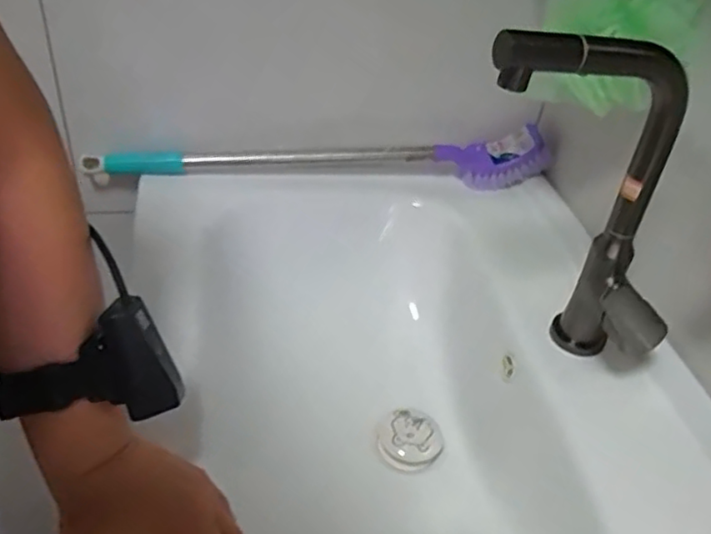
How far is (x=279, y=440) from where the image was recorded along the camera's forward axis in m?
0.676

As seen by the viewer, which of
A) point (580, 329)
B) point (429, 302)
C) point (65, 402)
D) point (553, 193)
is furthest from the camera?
point (553, 193)

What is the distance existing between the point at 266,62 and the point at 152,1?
157 mm

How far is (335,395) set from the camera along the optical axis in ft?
2.268

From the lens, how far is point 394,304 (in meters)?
0.713

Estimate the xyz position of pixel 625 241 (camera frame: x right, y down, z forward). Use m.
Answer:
(0.219, -0.021, 0.515)

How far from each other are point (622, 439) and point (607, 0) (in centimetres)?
37.3

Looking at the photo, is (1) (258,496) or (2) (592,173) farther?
(2) (592,173)

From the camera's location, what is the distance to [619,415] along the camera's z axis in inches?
21.78

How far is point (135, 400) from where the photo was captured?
38.1 cm

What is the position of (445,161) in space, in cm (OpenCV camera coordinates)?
(11.0, -12.9, 77.7)

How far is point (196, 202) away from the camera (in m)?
0.757

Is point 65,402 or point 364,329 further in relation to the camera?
point 364,329

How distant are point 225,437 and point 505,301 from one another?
0.331 metres

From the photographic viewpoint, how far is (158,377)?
1.260 feet

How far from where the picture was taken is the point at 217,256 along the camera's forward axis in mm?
749

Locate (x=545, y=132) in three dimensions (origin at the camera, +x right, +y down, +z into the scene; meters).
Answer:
(0.233, -0.165, 0.778)

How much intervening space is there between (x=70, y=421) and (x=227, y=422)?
1.001 ft

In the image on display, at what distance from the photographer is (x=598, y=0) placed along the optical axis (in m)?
0.541

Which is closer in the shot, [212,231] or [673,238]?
[673,238]

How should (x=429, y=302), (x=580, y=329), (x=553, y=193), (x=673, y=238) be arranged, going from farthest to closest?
1. (x=553, y=193)
2. (x=429, y=302)
3. (x=673, y=238)
4. (x=580, y=329)

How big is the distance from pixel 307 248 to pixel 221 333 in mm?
140

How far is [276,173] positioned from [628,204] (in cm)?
41.7
